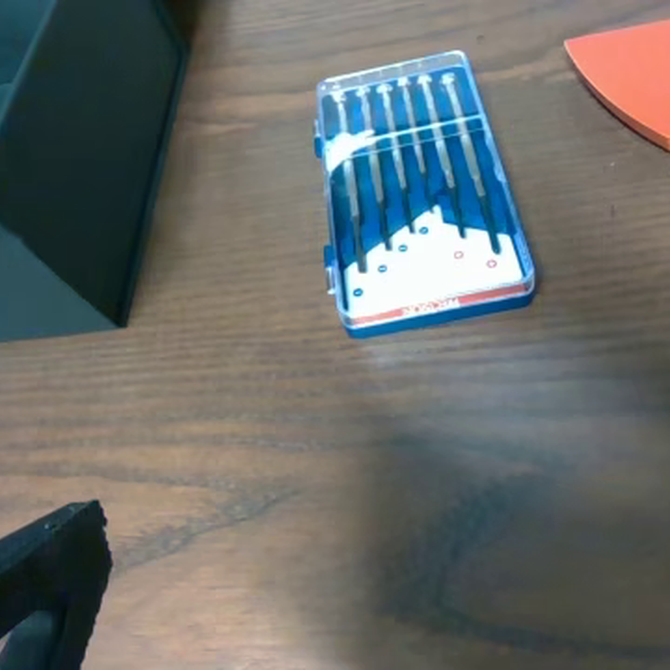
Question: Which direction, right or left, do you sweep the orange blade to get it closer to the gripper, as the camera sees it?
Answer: Left

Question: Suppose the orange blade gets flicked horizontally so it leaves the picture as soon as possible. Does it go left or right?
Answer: Right

